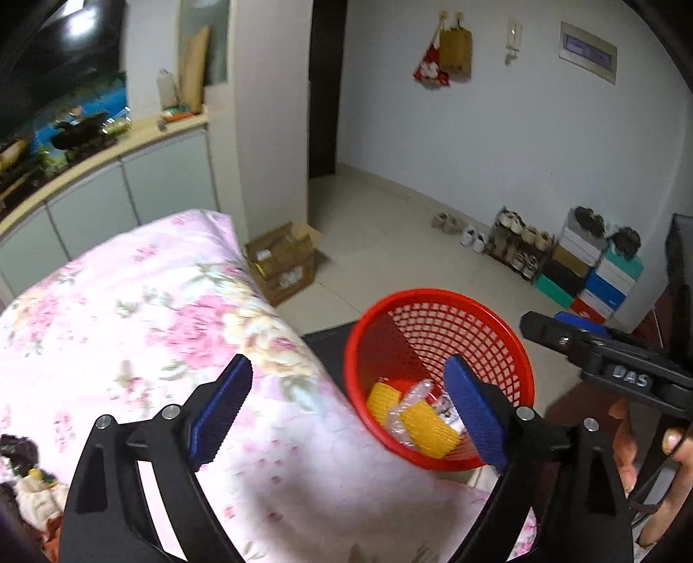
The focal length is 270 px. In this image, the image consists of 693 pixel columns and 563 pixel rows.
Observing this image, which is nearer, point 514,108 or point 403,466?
point 403,466

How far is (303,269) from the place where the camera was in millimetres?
1142

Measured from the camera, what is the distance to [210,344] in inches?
8.26

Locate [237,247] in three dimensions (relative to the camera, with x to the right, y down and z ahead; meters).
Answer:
(-0.172, -0.064, 0.399)

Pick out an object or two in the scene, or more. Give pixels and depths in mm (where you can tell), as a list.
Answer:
- pink flowered quilt [143, 312]: 225 mm
- red mesh basket [438, 299]
- cardboard box [282, 264]: 1039 mm

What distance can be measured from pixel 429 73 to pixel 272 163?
125.8 centimetres

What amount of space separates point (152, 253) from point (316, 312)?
2.797ft

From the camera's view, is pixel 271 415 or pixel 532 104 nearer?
pixel 271 415

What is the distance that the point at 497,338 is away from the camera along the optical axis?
279mm

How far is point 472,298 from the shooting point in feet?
4.120

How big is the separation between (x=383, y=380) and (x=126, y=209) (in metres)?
1.089

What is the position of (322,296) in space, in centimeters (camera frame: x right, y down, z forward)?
(-10.4, 3.6, 119.5)

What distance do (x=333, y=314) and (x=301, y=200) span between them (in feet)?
1.710

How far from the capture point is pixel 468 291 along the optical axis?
50.65 inches

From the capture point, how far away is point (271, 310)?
0.259 m

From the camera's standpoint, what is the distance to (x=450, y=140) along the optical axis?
1531 mm

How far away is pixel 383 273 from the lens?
133.7 cm

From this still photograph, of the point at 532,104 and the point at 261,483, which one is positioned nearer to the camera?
the point at 261,483
